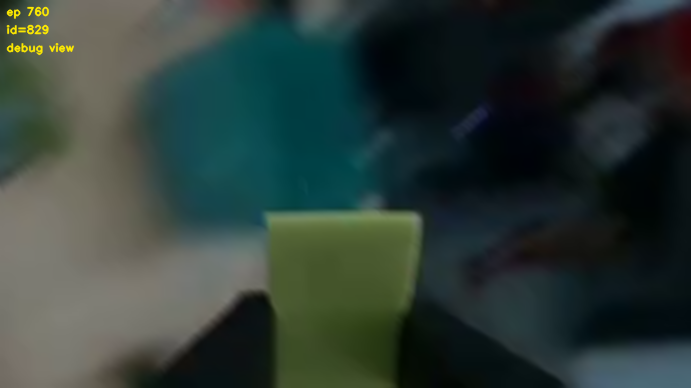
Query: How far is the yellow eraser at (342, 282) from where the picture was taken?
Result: Roughly 10.1 cm
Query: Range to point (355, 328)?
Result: Roughly 10.3 cm
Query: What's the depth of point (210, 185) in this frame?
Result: Roughly 45.2 cm
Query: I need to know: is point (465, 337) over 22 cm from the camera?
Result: No
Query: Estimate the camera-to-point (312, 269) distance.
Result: Roughly 10.0 cm
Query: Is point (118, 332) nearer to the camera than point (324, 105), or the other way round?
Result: Point (118, 332)
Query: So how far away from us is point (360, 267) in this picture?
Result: Roughly 10.0 cm
